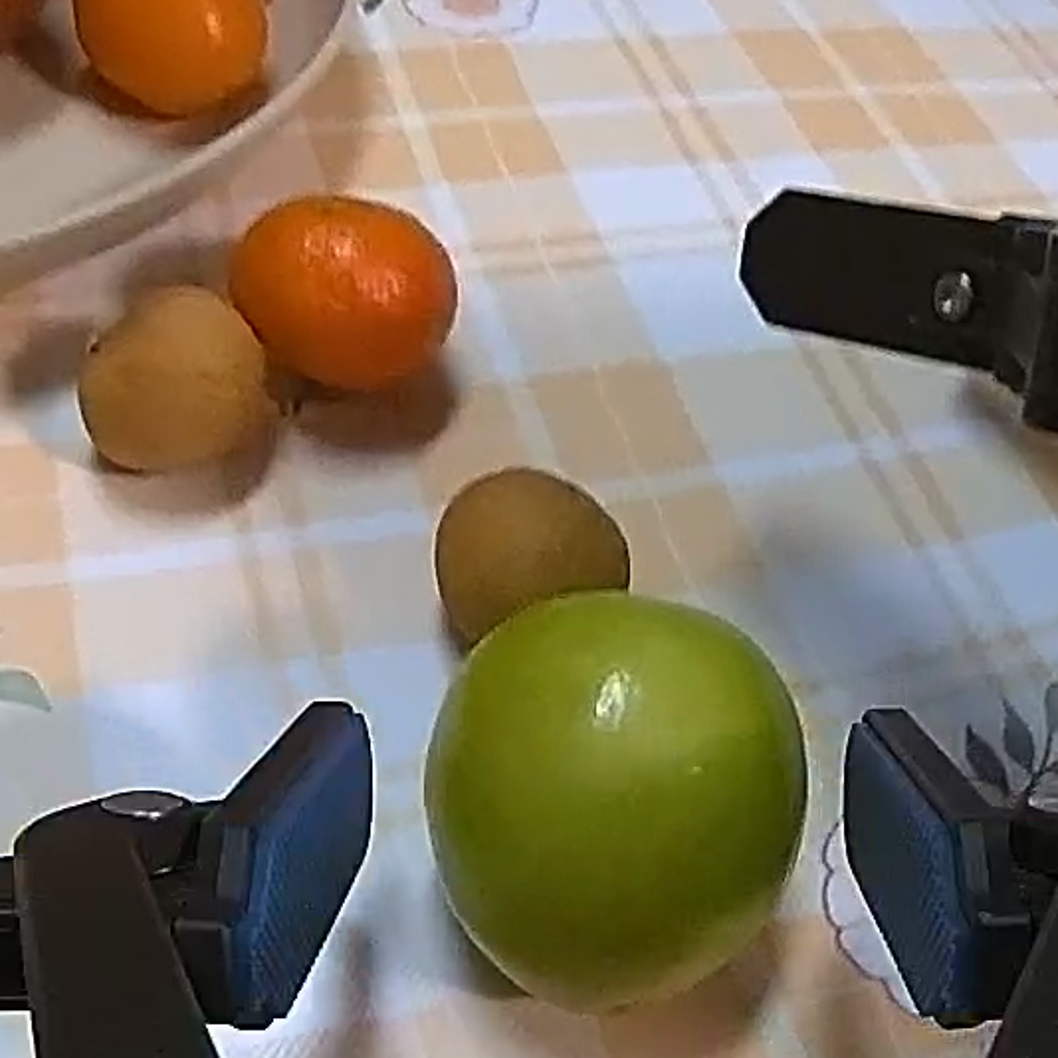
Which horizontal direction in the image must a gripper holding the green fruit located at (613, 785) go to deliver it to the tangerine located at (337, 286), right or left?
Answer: left
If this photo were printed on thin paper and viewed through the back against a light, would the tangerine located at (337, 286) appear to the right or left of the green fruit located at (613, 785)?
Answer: right
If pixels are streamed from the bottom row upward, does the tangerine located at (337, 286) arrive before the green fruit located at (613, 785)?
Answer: no
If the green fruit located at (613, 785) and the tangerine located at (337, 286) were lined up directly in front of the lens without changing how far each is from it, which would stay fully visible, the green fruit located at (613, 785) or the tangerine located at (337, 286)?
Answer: the green fruit
